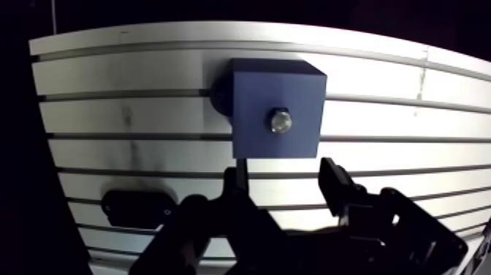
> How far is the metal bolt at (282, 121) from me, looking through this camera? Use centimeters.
about 22 cm
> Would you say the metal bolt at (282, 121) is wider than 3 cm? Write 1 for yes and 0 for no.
0
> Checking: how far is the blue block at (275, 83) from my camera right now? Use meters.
about 0.21 m
